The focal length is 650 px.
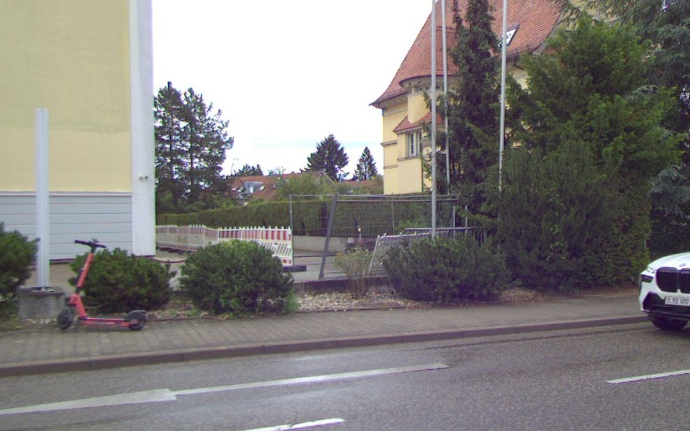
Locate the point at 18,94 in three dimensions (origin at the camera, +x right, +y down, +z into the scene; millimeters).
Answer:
(-9821, -3512, 20268)

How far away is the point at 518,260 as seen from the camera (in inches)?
507

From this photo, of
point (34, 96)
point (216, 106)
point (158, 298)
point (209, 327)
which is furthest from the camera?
point (216, 106)

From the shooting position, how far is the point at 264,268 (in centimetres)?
1045

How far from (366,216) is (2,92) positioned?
1217 cm

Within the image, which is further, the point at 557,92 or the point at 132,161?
the point at 132,161

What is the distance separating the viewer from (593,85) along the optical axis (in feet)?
45.7

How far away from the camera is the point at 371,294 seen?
12583mm

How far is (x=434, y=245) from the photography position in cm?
1205

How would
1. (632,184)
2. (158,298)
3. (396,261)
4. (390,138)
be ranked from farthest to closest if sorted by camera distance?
(390,138) → (632,184) → (396,261) → (158,298)

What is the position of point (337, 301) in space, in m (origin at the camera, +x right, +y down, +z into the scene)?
(-0.12, 1.47, 11.58)

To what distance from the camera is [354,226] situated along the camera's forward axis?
25.0 metres

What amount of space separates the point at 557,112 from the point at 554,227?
3380mm

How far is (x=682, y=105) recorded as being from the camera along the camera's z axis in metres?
22.5

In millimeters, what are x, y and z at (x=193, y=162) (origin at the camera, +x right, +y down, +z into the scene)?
(-13728, -4640, 60134)

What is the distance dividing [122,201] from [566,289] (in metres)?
14.6

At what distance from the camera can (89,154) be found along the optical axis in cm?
2112

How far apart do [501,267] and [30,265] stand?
7.88 meters

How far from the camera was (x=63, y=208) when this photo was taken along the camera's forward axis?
20.8 metres

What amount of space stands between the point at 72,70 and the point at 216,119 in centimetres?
4439

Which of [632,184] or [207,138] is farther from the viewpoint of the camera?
[207,138]

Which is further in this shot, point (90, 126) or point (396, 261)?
point (90, 126)

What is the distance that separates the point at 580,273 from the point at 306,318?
6.51 meters
